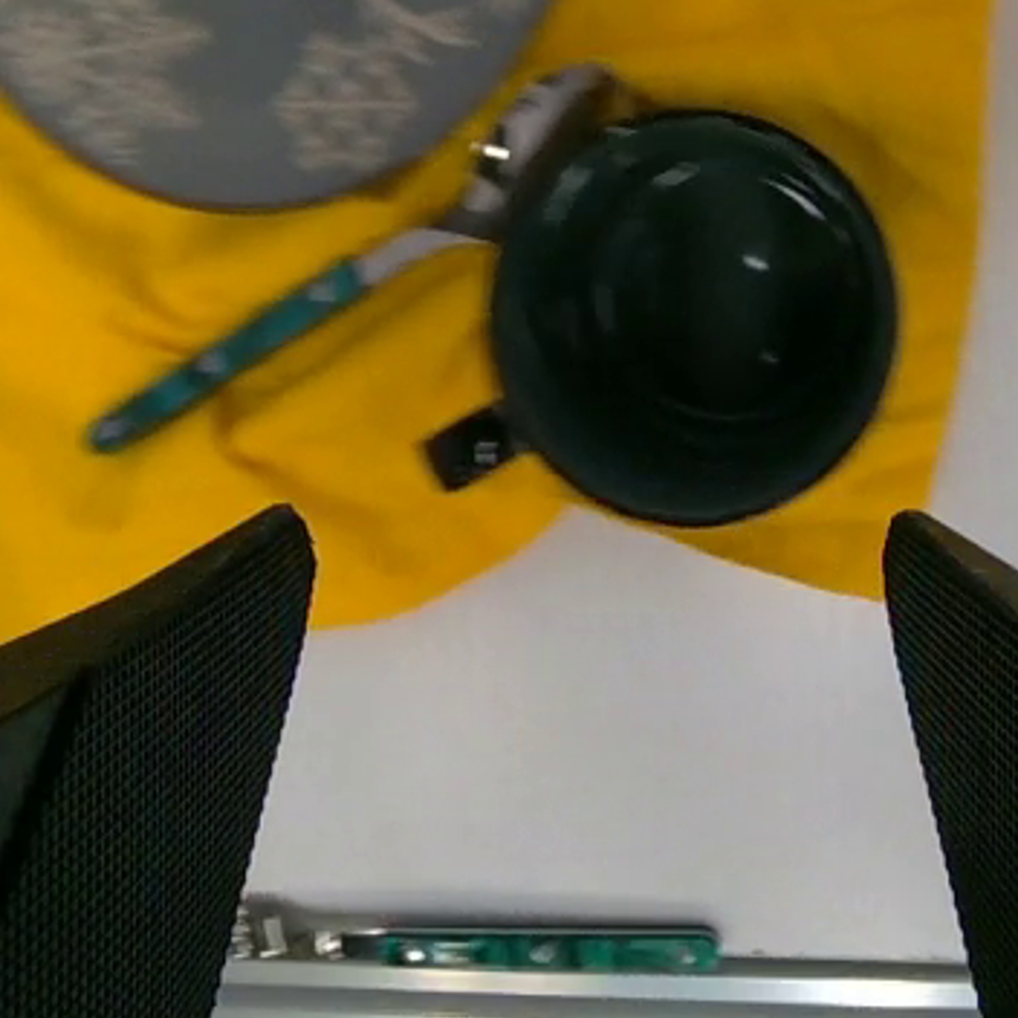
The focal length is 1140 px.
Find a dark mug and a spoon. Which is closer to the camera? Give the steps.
Dark mug: at (689, 310), depth ~ 29.0 cm
Spoon: at (319, 305), depth ~ 33.6 cm
Depths: 29.0 < 33.6
Closer: dark mug
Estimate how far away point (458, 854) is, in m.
0.384
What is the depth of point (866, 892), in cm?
35.3
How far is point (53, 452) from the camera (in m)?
0.385
